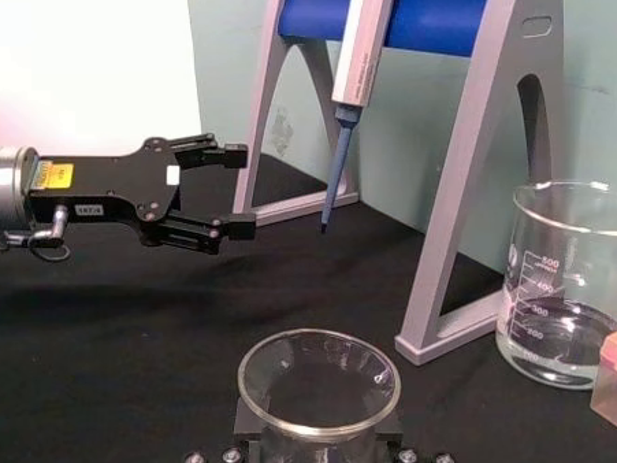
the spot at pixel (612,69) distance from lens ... 15.0 inches
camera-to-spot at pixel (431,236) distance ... 14.5 inches
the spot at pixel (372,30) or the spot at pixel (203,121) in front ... The spot at pixel (372,30)
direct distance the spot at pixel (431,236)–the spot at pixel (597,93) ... 6.4 inches
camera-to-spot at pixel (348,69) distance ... 15.9 inches
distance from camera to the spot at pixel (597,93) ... 15.5 inches
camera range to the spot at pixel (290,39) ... 21.5 inches
